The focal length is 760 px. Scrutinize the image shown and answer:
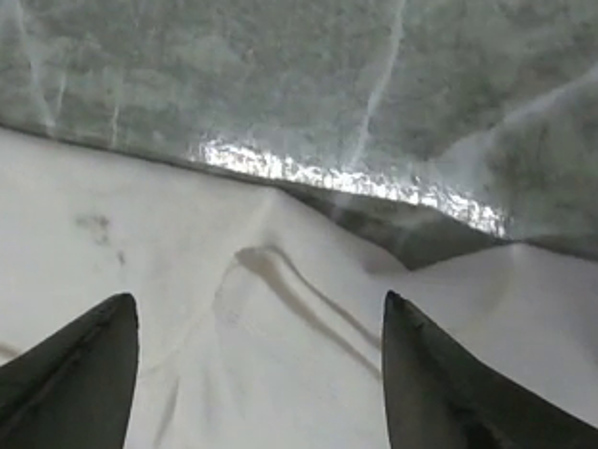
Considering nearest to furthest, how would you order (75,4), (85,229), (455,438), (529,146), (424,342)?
(455,438), (424,342), (529,146), (75,4), (85,229)

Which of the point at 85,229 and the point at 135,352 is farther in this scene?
the point at 85,229

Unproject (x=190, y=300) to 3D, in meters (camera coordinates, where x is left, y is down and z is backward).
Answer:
(0.034, 0.024, -0.236)

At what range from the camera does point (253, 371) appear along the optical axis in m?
0.233

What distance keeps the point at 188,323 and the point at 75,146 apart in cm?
6.7

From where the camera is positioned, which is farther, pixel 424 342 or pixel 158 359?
pixel 158 359

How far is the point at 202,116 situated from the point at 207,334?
0.230ft

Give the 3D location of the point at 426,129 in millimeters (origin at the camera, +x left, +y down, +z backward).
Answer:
(-30, -23, -180)

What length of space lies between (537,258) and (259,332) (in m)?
0.088

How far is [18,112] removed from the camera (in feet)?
0.829

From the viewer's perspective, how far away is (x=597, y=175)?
6.42 inches

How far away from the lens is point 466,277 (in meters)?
0.186

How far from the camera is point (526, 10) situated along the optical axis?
0.160 metres

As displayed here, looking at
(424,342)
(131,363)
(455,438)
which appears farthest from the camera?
(131,363)

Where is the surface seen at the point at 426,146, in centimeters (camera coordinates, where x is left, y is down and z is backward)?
(-3.0, -1.9, -18.1)

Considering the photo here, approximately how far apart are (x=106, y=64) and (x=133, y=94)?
13 millimetres

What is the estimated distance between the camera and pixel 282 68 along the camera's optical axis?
194 mm

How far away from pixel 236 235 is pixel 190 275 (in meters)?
0.024

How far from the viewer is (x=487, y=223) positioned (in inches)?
7.06

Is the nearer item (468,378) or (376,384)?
(468,378)

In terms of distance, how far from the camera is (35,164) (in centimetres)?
25.3

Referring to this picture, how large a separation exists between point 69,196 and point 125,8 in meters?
0.068

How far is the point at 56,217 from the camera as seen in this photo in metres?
0.255
